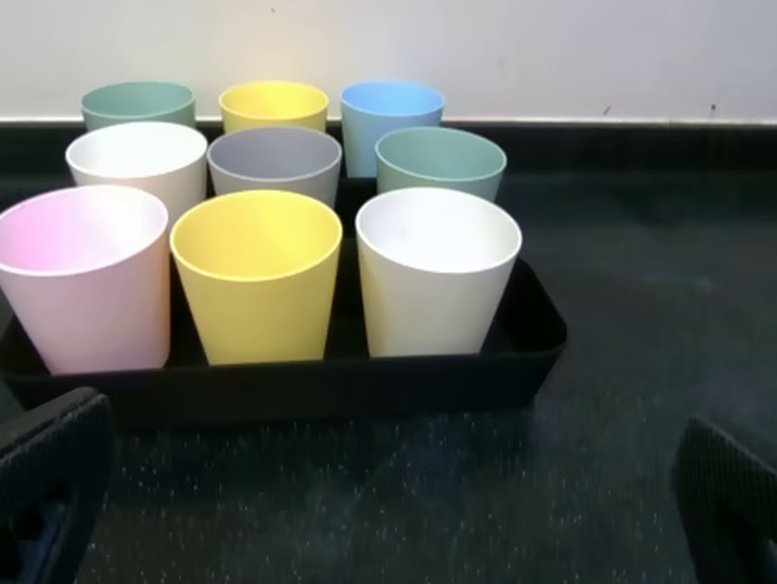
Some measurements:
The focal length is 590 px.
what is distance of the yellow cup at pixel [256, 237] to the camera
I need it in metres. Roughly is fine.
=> 0.30 metres
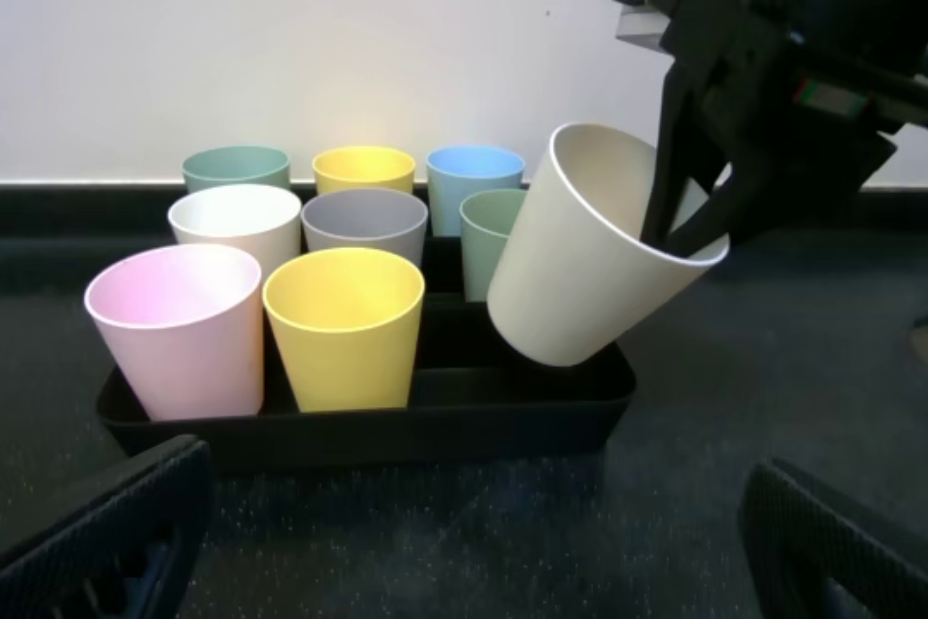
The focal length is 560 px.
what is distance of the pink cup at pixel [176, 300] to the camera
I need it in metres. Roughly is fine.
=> 0.28 metres
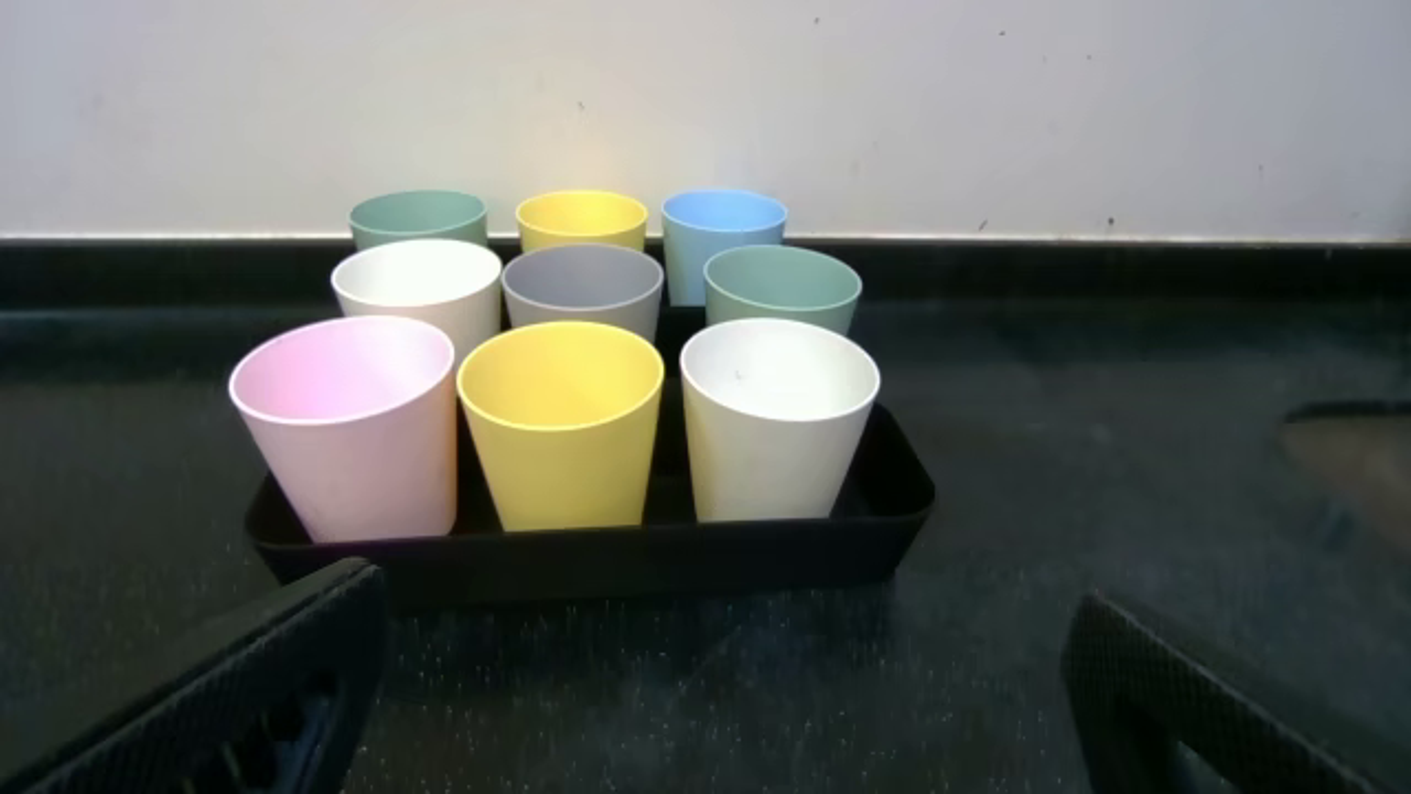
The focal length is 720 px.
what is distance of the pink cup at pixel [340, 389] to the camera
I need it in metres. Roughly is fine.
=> 0.28 metres
